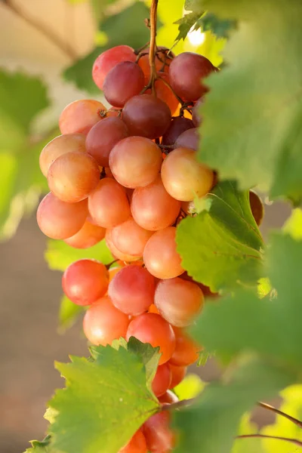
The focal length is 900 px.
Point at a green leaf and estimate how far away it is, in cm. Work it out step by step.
Pixel: (222, 241)
Opposite edges: (220, 289), (223, 183)
Size in pixels = sqrt((223 - 220)^2 + (289 - 183)^2) = 106 px
Real size: about 4.6 cm
Distance = focal length * real size / size in pixels = 900 * 4.6 / 106 = 39.1 cm
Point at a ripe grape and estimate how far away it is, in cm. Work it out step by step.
Pixel: (154, 206)
Opposite edges: (141, 187), (167, 226)
Size in pixels = sqrt((167 - 141)^2 + (226 - 187)^2) = 47 px
Real size: about 2.1 cm
Distance = focal length * real size / size in pixels = 900 * 2.1 / 47 = 40.2 cm
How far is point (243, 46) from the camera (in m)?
0.326
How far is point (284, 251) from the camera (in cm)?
31.0
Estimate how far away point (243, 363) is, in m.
0.302
